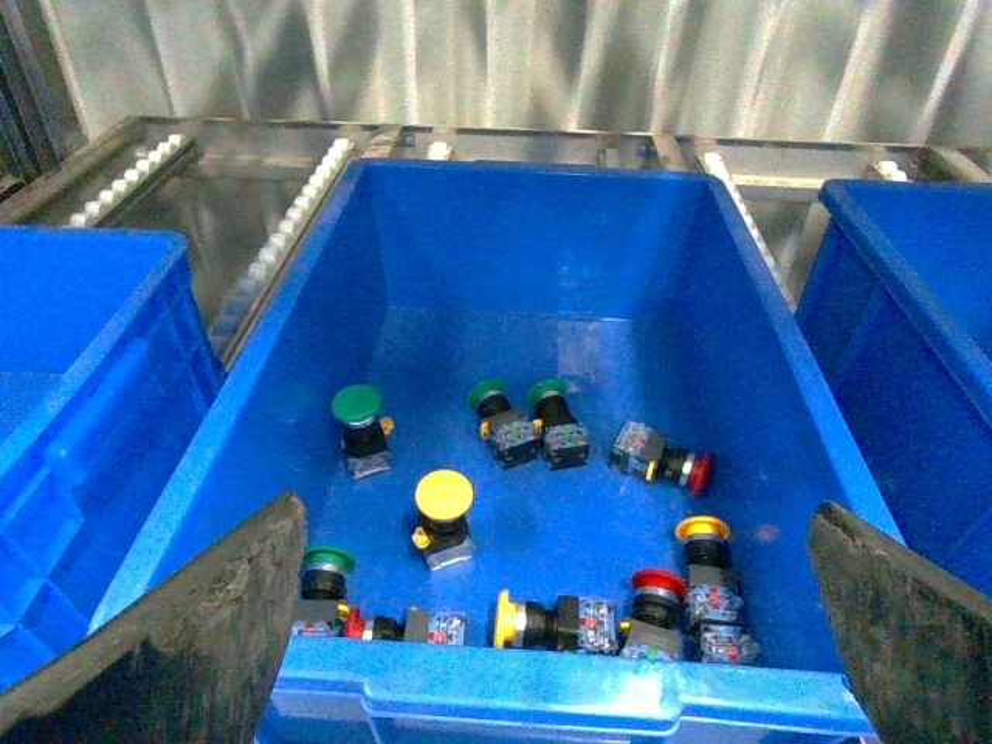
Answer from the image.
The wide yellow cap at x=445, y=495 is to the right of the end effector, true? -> no
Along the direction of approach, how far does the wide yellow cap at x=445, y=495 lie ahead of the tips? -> Looks like 10.0 in.
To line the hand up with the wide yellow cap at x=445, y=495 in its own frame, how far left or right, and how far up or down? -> It's 1.7 in left and 8.5 in down in the gripper's frame.
